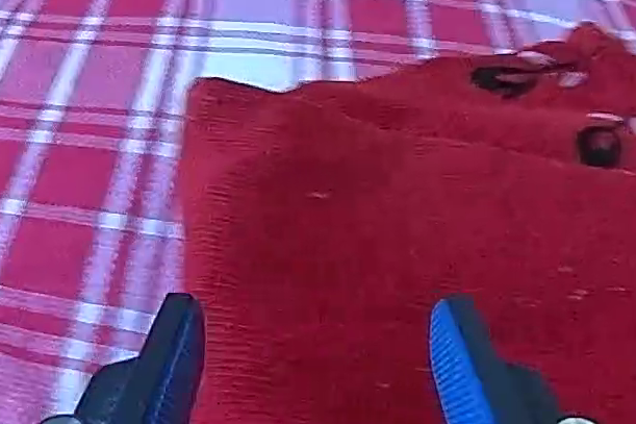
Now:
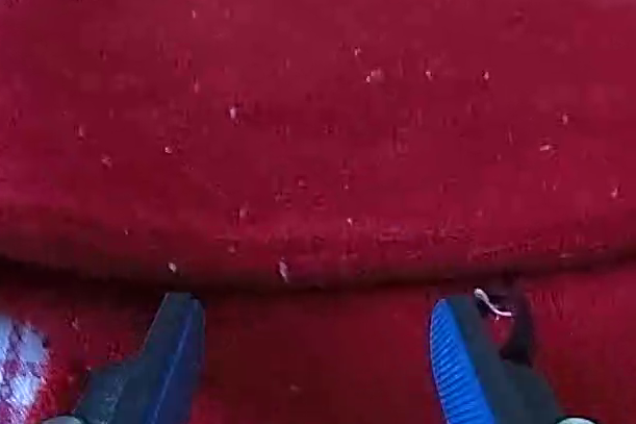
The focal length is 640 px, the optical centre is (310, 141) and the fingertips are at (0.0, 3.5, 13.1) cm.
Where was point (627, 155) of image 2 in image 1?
out of view
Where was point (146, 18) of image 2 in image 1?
[382, 225]
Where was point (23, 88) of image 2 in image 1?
[277, 298]
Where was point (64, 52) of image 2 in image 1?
[311, 260]
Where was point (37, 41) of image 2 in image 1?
[282, 245]
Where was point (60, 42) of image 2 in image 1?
[305, 247]
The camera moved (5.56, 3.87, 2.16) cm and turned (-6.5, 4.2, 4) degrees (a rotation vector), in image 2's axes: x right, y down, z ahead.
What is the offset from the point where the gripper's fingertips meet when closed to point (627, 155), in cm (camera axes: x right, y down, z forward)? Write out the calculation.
Match in image 1: out of view, so can't triangulate
Depth ≈ 16.2 cm
Right of the camera ≈ 8.8 cm
Down from the camera ≈ 0.4 cm
Offset = (right, down, depth) - fingertips = (8.8, 0.4, 16.2) - (0.0, 3.5, 13.1) = (8.8, -3.1, 3.1) cm
Would closing now pinch that exact spot? no
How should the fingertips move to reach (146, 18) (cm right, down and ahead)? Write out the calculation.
Match in image 1: (382, 225)
Lens distortion: small
Corrected for the turn = (382, 225) rotated by (6.5, -4.2, -4) degrees = (337, 148)
Disparity in x = 337 - 146 = 191 px
Pixels from centre = 337 - 310 = 27 px
Depth = (focal length * move right - pixels from centre * move ahead) / disparity = (640 * 5.56 - 27 * 2.16) / 191 = (3558.4 - 58.32) / 191 = 3500.08 / 191 = 18.3 cm
Right of the camera ≈ -4.9 cm
Down from the camera ≈ -3.6 cm
Offset = (right, down, depth) - fingertips = (-4.9, -3.6, 18.3) - (0.0, 3.5, 13.1) = (-4.9, -7.1, 5.2) cm
Would closing now pinch that exact spot? no
